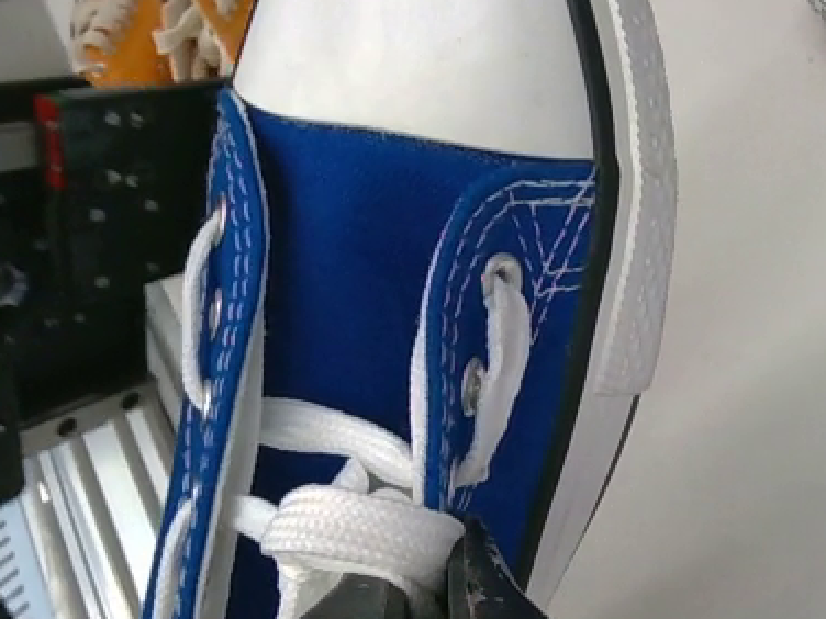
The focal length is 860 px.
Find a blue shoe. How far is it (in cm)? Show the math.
Location: (427, 273)
Edge pixels: (187, 266), (660, 330)
Span in the image = √((660 - 187)² + (330 - 266)²) = 477 px
Real span ≈ 8.4 cm
Depth = focal length · real span / span in the image = 860 · 8.4 / 477 = 15.1 cm
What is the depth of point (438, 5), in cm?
14.1
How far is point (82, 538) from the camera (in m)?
0.459
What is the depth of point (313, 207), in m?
0.144
